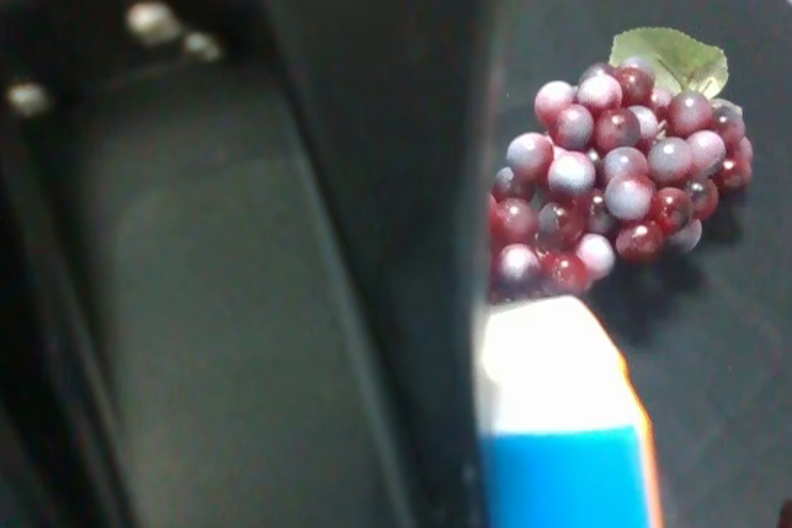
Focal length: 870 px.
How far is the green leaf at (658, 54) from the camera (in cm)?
37.0
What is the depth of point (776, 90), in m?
0.423
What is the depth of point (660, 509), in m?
0.337
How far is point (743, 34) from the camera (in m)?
0.436
